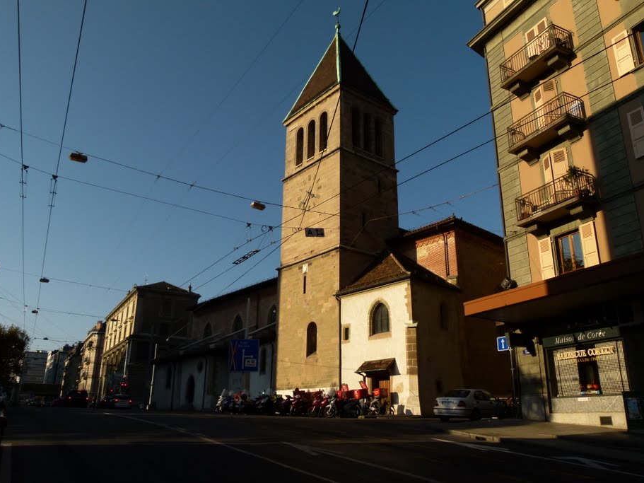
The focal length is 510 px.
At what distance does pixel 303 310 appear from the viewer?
3242 centimetres

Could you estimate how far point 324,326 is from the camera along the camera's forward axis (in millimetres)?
30507

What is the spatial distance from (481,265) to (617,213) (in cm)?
1484

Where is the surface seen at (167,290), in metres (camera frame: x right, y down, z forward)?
(-20.99, 6.65, 70.44)

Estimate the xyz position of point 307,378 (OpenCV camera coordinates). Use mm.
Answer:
(-835, 8125, 30407)

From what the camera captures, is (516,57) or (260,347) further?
(260,347)

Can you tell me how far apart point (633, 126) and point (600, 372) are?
7.84m

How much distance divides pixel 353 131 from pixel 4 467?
31247mm

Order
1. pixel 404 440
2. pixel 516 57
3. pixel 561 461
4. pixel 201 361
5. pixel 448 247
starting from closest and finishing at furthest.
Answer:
pixel 561 461, pixel 404 440, pixel 516 57, pixel 448 247, pixel 201 361

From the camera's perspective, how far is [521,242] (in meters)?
19.3

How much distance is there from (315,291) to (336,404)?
9303 millimetres

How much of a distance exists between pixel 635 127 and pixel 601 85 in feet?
6.12

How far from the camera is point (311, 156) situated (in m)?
36.4

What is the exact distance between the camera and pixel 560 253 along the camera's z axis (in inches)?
703

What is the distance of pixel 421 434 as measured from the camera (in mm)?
14549

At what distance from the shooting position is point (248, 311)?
38340 millimetres

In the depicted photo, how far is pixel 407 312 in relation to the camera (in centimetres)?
2576

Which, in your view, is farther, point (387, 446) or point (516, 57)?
point (516, 57)

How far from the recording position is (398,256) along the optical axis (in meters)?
31.2

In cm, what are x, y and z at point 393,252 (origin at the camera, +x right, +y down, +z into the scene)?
(454, 67, 3246)

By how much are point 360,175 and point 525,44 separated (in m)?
15.7

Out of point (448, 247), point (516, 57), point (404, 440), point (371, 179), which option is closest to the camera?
point (404, 440)

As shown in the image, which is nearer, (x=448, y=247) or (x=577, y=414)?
(x=577, y=414)
